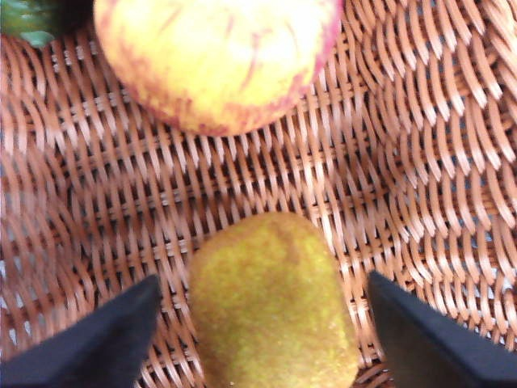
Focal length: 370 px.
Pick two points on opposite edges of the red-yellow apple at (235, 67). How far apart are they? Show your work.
Actual size ≈ 5.8 cm
Endpoints: (111, 67), (321, 67)
Size in pixels = 321 − 111 = 210 px
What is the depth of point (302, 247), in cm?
11.1
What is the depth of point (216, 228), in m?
0.153
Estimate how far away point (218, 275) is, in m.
0.109
